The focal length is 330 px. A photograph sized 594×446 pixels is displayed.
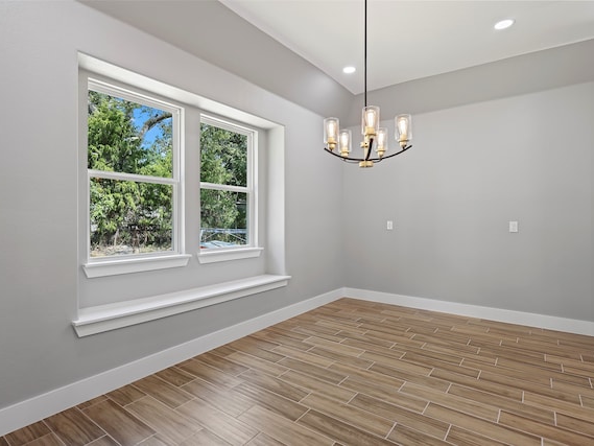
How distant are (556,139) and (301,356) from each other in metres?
3.68

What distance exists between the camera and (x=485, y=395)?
236 cm

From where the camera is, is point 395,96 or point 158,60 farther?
point 395,96

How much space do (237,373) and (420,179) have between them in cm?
348

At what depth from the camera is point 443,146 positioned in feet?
14.7

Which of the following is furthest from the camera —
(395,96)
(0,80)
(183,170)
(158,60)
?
(395,96)

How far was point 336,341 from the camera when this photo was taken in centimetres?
340

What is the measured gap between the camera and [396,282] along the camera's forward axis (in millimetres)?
4856

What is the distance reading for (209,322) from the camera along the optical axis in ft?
10.2

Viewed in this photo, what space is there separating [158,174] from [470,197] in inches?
147

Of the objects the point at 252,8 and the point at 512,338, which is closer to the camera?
the point at 252,8

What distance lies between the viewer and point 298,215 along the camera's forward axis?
434 centimetres

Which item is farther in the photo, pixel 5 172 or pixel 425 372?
pixel 425 372

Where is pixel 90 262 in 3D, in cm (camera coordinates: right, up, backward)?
(-162, -31, -256)

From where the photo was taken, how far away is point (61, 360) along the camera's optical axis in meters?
2.10

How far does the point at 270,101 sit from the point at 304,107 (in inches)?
26.6

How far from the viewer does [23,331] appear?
1.95 m

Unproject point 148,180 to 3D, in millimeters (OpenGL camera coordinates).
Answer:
(-1339, 386, -2957)

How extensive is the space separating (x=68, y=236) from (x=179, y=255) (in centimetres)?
110

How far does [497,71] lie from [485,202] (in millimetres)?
1514

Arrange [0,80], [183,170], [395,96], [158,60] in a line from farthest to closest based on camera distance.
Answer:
[395,96] > [183,170] > [158,60] > [0,80]

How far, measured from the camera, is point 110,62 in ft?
7.76

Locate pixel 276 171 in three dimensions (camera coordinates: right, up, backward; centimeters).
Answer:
(-27, 64, -416)
